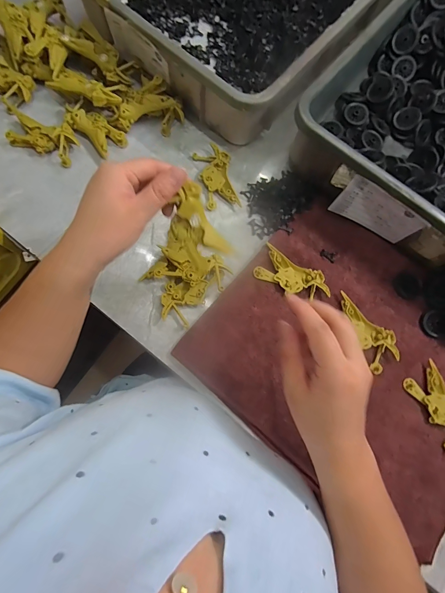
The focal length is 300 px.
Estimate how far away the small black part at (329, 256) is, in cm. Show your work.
Edges: (319, 253), (335, 258)
Physical size: about 2.4 cm
Size in pixels = sqrt((335 - 319)^2 + (258 - 253)^2) = 17 px
Distance = focal length * physical size / size in pixels = 300 * 2.4 / 17 = 42.4 cm
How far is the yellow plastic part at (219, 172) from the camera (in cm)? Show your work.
Edges: (213, 143), (231, 205)
Physical size: about 9.5 cm
Size in pixels = sqrt((231 - 213)^2 + (205 - 143)^2) = 65 px
Distance = focal length * physical size / size in pixels = 300 * 9.5 / 65 = 43.8 cm
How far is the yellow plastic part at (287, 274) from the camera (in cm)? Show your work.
Edges: (266, 243), (330, 297)
Physical size: about 11.3 cm
Size in pixels = sqrt((330 - 266)^2 + (297 - 243)^2) = 84 px
Distance = focal length * physical size / size in pixels = 300 * 11.3 / 84 = 40.4 cm
